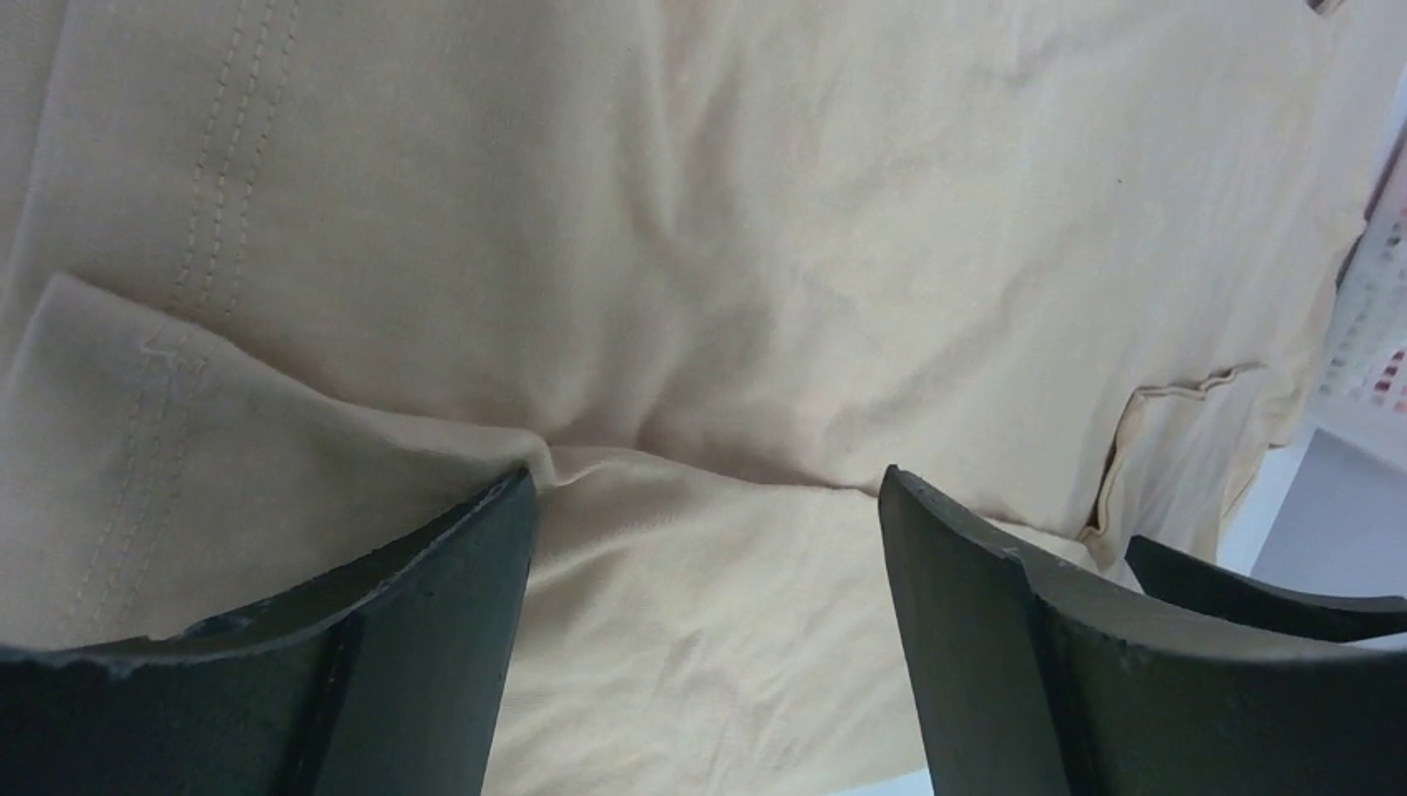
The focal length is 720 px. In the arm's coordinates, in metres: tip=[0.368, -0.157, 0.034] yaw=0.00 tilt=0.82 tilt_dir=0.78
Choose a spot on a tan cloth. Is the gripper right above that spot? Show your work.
Tan cloth: pixel (705, 252)
Spot straight below the gripper: (651, 457)
Offset right in the picture: about 0.019 m
Offset up in the picture: about 0.044 m
Picture right, in the arm's axes = (cos(yaw), sin(yaw)) = (cos(0.00), sin(0.00)) = (1.000, 0.000)
Picture up, in the arm's axes = (-sin(yaw), cos(yaw)) = (0.000, 1.000)
Move = offset right * picture right + offset up * picture up = 0.019 * (1.000, 0.000) + 0.044 * (0.000, 1.000) = (0.019, 0.044) m
New position = tip + move = (0.368, -0.157) + (0.019, 0.044) = (0.387, -0.113) m
Distance to move = sqrt(0.019^2 + 0.044^2) = 0.048 m
Lined up (within 0.02 m)? 0.048 >= 0.02, so no
